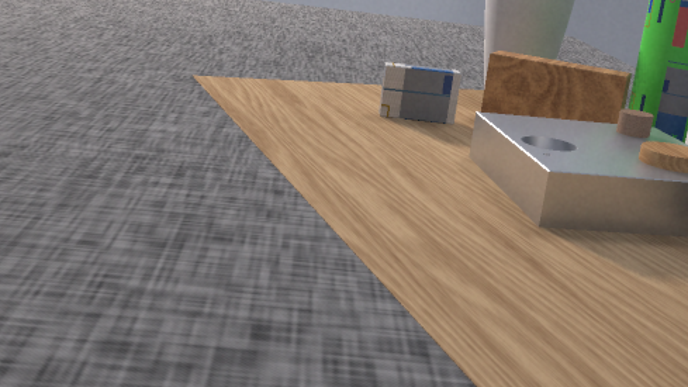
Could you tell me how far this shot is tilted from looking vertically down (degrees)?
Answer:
73
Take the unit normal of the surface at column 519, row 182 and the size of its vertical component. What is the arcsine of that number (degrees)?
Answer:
0
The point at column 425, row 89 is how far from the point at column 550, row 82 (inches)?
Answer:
4
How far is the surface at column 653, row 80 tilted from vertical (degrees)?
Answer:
0
